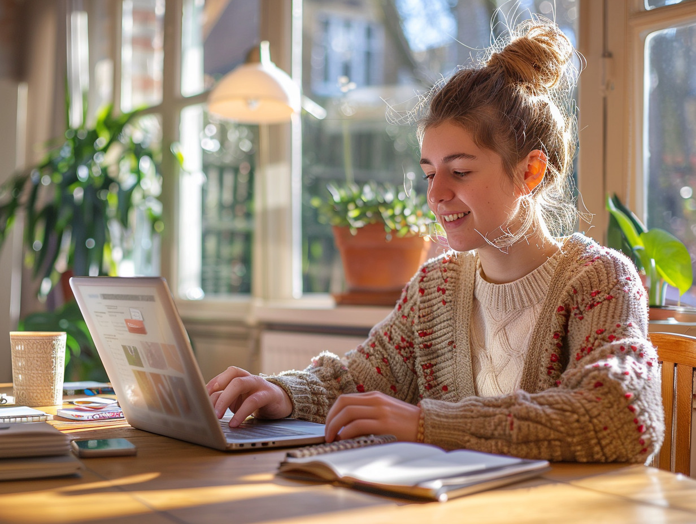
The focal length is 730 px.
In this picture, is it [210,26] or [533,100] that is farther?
[210,26]

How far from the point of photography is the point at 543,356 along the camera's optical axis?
1188 millimetres

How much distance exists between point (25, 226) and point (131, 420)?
119 inches

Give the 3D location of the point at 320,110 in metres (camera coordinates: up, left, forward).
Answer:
(0.58, 0.10, 2.80)

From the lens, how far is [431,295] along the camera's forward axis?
1.40 metres

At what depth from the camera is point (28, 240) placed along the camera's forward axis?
3246mm

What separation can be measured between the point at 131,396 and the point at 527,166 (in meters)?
0.75

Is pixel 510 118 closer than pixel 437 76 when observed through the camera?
Yes

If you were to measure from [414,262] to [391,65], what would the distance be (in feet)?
2.58

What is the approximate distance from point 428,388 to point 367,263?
3.31 ft

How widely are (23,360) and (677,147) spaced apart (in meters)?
1.55

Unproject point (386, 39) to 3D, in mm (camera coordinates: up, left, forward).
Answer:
(809, -139, 2660)

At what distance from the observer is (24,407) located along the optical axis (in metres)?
1.19

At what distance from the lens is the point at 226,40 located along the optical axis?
10.6 ft

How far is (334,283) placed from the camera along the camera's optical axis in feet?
9.33

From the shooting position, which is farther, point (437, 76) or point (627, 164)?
point (437, 76)

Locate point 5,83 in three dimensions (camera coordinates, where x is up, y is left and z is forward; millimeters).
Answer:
(994, 1902, 4062)

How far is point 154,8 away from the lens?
12.2 feet

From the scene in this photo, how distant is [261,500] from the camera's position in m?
0.69

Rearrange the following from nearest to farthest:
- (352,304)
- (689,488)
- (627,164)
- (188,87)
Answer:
1. (689,488)
2. (627,164)
3. (352,304)
4. (188,87)

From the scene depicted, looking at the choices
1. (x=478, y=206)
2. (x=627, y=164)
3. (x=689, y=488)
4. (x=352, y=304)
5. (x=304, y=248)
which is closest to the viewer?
(x=689, y=488)

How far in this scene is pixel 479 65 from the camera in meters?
1.33

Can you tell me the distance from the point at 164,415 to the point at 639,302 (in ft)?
2.28
